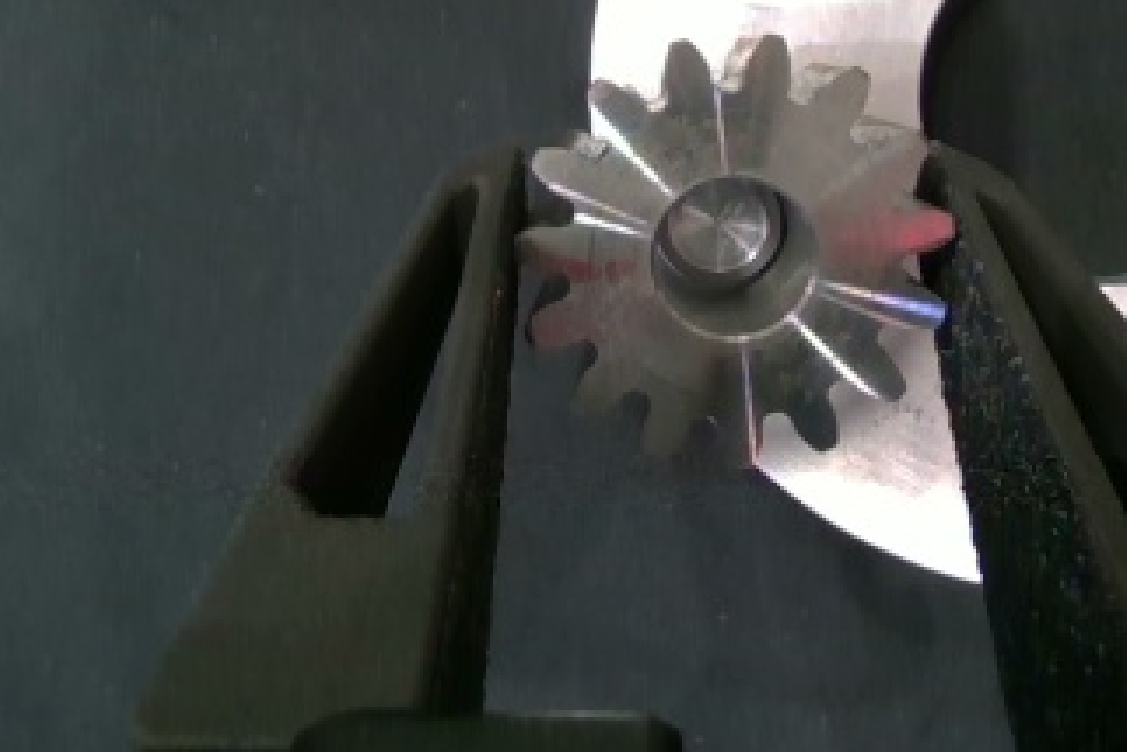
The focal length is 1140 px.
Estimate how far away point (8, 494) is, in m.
0.172
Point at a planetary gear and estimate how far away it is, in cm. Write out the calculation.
Position in the image: (736, 246)
Opposite edges: (711, 418), (765, 41)
Span in the image = sqrt((765 - 711)^2 + (418 - 41)^2) = 381 px
Actual span ≈ 3.6 cm
Distance = focal length * actual span / span in the image = 1140 * 3.6 / 381 = 10.8 cm
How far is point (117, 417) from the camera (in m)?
0.170
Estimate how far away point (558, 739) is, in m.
0.062
